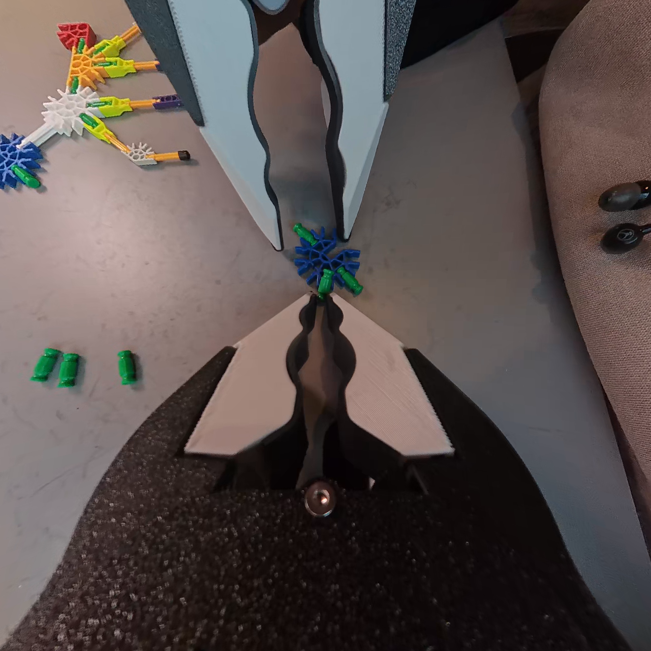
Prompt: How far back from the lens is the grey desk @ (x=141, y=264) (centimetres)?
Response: approximately 16.2 cm

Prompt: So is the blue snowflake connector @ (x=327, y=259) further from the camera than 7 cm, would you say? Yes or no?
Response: yes

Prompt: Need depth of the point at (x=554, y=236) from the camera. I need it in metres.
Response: approximately 0.156 m

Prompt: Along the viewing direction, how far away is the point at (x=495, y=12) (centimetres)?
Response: approximately 20.4 cm

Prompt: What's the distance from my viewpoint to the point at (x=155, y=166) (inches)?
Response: approximately 7.1 in

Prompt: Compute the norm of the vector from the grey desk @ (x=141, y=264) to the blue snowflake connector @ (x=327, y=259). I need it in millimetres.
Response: approximately 110 mm

